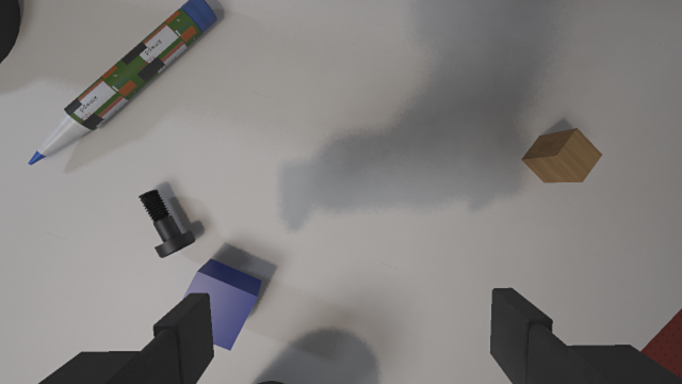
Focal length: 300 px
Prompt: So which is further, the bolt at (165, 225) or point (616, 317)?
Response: Point (616, 317), I'd say.

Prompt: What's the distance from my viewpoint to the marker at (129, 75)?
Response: I'd say 18.5 cm.

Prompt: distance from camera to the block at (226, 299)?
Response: Its depth is about 18.2 cm.

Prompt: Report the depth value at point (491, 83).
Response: I'd estimate 24.8 cm.

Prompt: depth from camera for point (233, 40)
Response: Its depth is about 21.2 cm.

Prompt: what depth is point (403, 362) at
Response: Looks like 23.8 cm.

